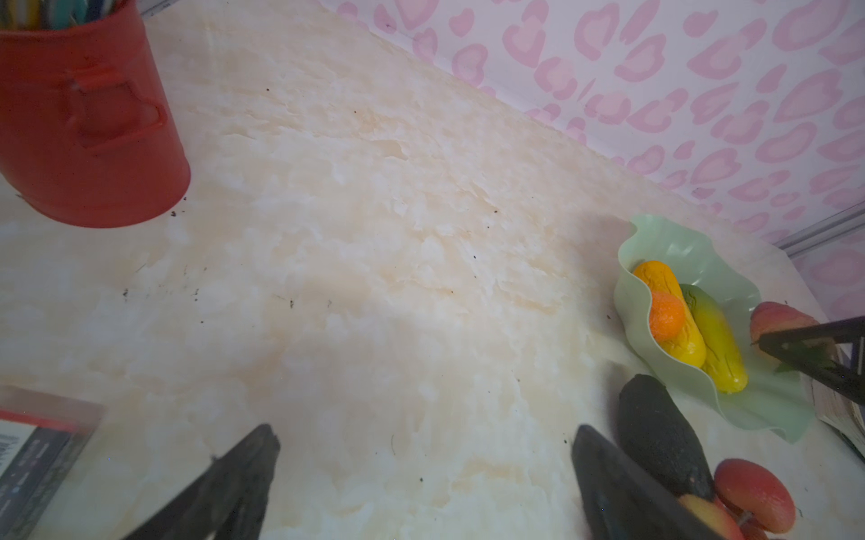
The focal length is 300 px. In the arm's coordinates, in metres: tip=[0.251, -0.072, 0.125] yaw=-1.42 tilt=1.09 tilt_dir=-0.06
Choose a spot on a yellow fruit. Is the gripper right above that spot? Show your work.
Yellow fruit: at (686, 347)
Where the gripper would land: (348, 464)
Offset right in the image ≈ 0.310 m
Offset up in the image ≈ 0.090 m
Image right, in the arm's axes = (cos(yaw), sin(yaw)) = (cos(-1.42), sin(-1.42)) = (0.150, -0.989)
Image up, in the arm's axes = (-sin(yaw), cos(yaw)) = (0.989, 0.150)
Move = offset right × image right + offset up × image up = 0.310 × (0.150, -0.989) + 0.090 × (0.989, 0.150) = (0.136, -0.293) m
Goal = tip + move = (0.251, -0.072) + (0.136, -0.293) = (0.387, -0.365) m
Length of the move = √(0.136² + (-0.293)²) = 0.323 m
Lined up (within 0.02 m)? 0.323 ≥ 0.02, so no
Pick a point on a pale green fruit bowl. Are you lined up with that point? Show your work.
Pale green fruit bowl: at (770, 406)
Where the gripper would land: (348, 464)
Offset right in the image ≈ 0.380 m
Offset up in the image ≈ 0.042 m
Image right, in the arm's axes = (cos(yaw), sin(yaw)) = (cos(-1.42), sin(-1.42)) = (0.150, -0.989)
Image up, in the arm's axes = (-sin(yaw), cos(yaw)) = (0.989, 0.150)
Move = offset right × image right + offset up × image up = 0.380 × (0.150, -0.989) + 0.042 × (0.989, 0.150) = (0.099, -0.370) m
Goal = tip + move = (0.251, -0.072) + (0.099, -0.370) = (0.350, -0.442) m
Length of the move = √(0.099² + (-0.370)²) = 0.383 m
Lined up (within 0.02 m)? 0.383 ≥ 0.02, so no
